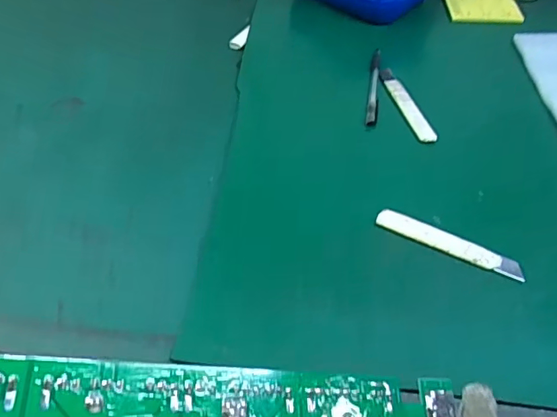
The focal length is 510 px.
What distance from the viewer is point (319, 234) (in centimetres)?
51.8

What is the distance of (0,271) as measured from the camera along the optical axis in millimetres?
471

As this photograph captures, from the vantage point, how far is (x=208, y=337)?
422mm

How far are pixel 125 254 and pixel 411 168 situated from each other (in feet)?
1.056

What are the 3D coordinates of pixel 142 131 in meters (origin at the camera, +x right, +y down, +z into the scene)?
(-0.158, -0.090, 0.596)

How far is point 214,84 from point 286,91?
92 millimetres

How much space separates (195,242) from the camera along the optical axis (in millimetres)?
489

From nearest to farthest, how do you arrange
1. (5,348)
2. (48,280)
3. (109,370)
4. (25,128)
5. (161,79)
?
1. (109,370)
2. (5,348)
3. (48,280)
4. (25,128)
5. (161,79)

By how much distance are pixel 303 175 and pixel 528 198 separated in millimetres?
237

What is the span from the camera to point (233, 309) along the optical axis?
444 mm

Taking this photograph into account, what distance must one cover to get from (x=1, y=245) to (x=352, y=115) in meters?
0.406

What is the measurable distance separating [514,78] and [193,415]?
636mm

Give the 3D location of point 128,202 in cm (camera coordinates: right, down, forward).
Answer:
(-15.4, -0.6, 52.6)

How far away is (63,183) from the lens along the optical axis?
54.1 cm

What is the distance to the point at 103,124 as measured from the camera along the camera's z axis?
60.1 centimetres

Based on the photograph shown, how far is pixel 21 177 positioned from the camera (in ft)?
1.802

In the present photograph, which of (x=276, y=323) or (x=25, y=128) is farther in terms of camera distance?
(x=25, y=128)

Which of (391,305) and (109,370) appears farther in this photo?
(391,305)

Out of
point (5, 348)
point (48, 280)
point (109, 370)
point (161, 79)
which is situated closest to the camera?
point (109, 370)

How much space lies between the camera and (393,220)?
1.667ft

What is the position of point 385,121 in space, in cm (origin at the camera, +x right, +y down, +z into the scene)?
(12.8, -10.4, 60.9)

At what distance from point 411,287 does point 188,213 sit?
0.745 feet

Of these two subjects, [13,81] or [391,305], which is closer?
[391,305]
